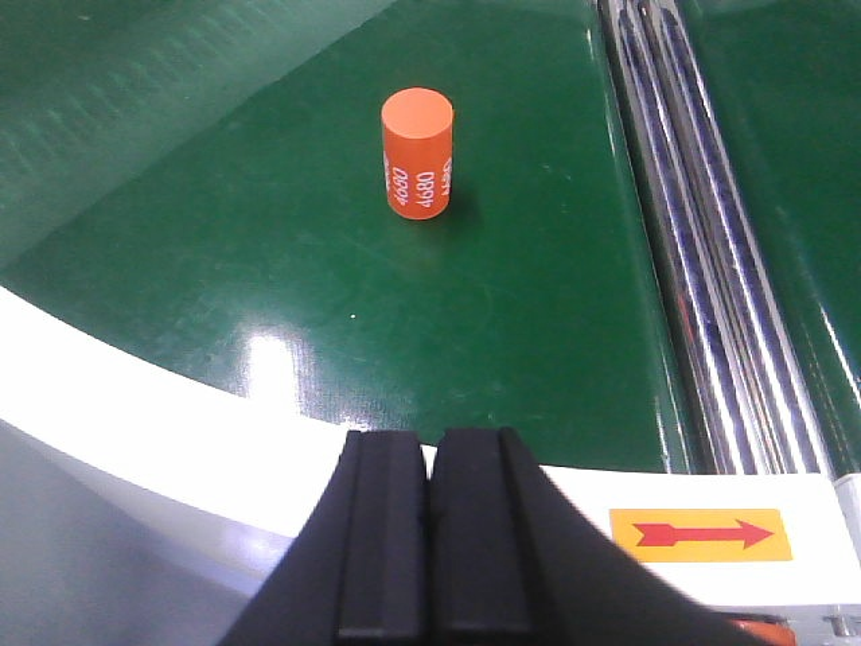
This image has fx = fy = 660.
The physical length of the orange capacitor at column 417, row 113 comes to roughly 8.6 centimetres.
Width-wise, the orange capacitor at column 417, row 113 comes in at 4.3 centimetres.
Looking through the camera, the orange capacitor at column 417, row 113 is about 40.7 centimetres away.
